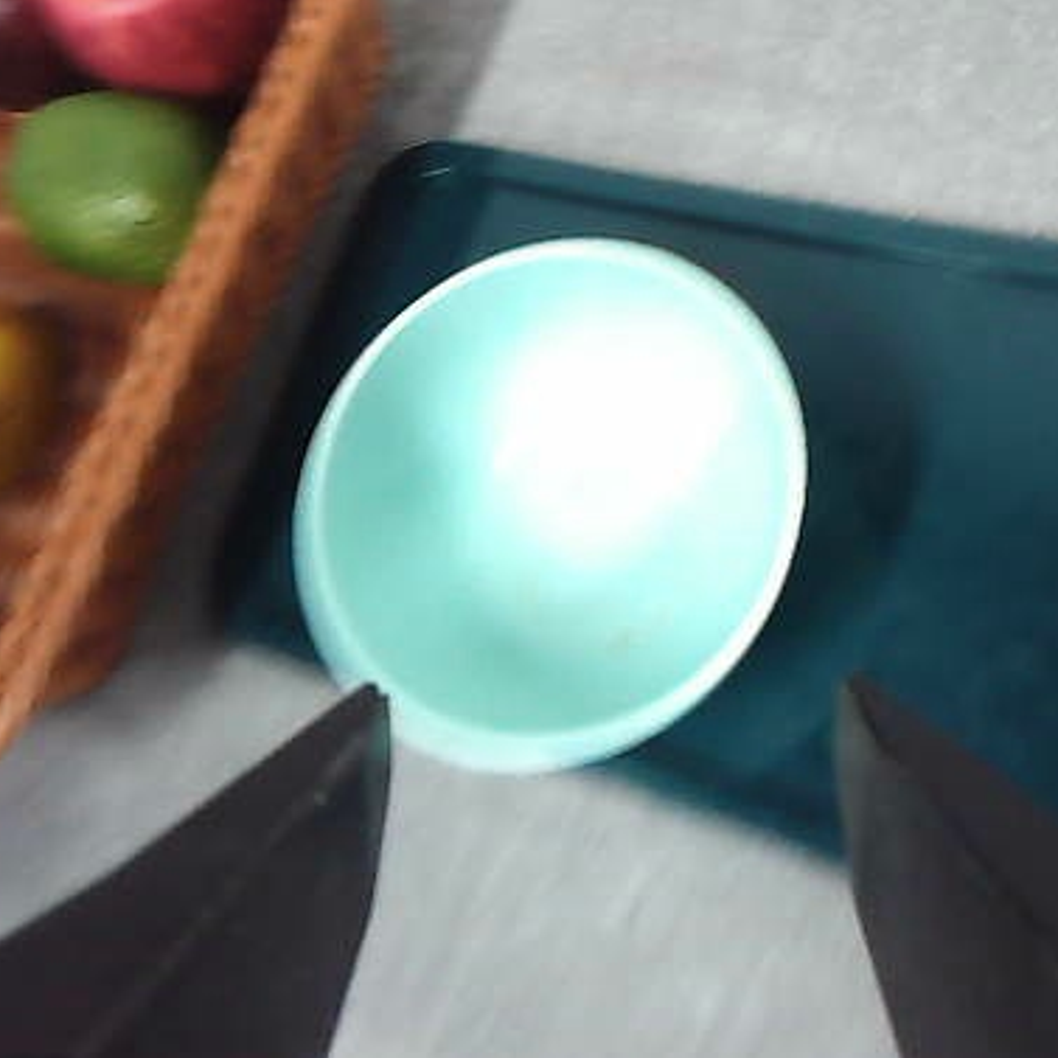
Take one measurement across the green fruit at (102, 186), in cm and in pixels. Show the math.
True size ~ 5.2 cm
Edge pixels: (75, 268), (132, 97)
Size in pixels = sqrt((132 - 75)**2 + (268 - 97)**2) = 180 px
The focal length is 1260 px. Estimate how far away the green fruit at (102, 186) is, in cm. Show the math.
Depth = focal length * true size / size in pixels = 1260 * 5.2 / 180 = 36.4 cm
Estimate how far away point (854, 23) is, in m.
0.369
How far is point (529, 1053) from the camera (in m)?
0.307
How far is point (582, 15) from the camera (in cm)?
40.0
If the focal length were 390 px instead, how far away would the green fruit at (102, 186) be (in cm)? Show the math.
Depth = focal length * true size / size in pixels = 390 * 5.2 / 180 = 11.3 cm
